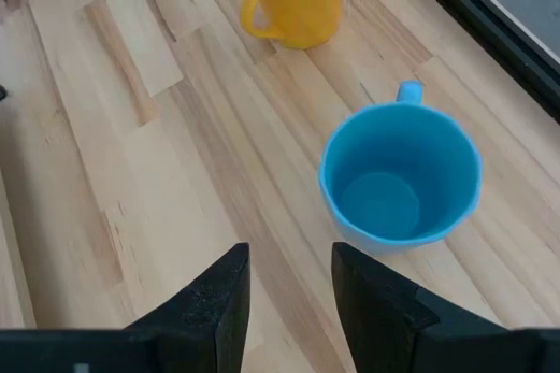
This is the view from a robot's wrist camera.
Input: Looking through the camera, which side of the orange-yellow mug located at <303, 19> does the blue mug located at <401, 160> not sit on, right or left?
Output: left
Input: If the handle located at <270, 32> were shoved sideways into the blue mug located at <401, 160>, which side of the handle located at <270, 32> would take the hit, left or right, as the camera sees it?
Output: right
